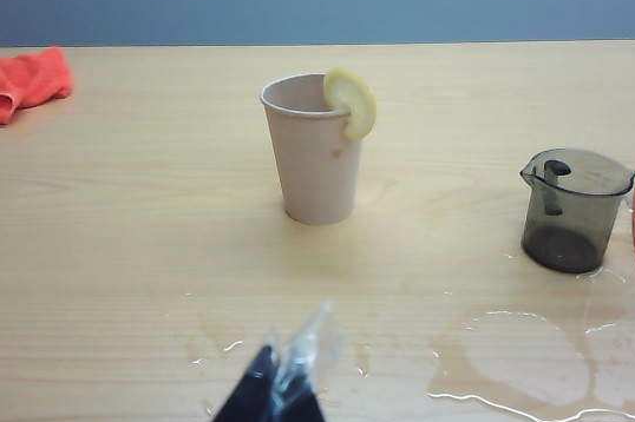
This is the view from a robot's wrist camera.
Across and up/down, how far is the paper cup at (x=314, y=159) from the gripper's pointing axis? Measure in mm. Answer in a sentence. The gripper should go 3 millimeters to the left and 97 millimeters down.
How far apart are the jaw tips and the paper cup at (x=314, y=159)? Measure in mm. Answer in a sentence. The paper cup at (x=314, y=159) is located 264 millimeters from the end effector's fingertips.
